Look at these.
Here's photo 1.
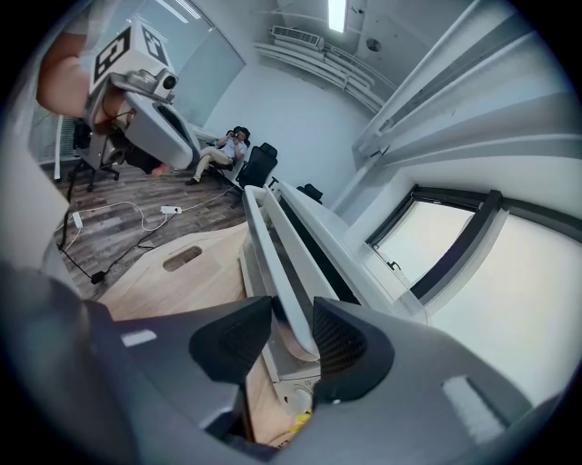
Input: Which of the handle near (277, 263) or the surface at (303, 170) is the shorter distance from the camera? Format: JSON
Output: {"result": "handle near (277, 263)"}
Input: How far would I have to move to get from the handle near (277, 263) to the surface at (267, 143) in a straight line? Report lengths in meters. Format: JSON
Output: {"result_m": 2.6}
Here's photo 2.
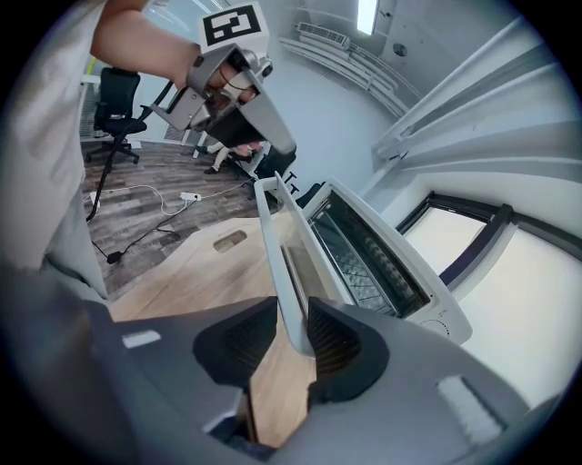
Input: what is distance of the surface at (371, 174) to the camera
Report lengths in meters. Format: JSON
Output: {"result_m": 2.1}
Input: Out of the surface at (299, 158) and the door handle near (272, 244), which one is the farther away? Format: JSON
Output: {"result": "surface at (299, 158)"}
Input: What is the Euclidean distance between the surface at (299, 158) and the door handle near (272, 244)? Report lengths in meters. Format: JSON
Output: {"result_m": 2.5}
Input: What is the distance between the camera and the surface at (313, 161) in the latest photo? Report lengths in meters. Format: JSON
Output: {"result_m": 2.3}
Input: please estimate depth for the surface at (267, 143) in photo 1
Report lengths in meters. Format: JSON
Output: {"result_m": 2.1}
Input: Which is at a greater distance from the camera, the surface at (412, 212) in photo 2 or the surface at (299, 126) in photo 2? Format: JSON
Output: {"result": "surface at (299, 126) in photo 2"}
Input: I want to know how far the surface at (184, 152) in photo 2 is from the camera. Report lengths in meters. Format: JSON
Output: {"result_m": 1.8}
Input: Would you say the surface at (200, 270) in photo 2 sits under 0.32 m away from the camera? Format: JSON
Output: {"result": true}
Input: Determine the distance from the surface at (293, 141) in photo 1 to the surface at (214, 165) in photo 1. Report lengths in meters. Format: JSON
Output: {"result_m": 1.4}
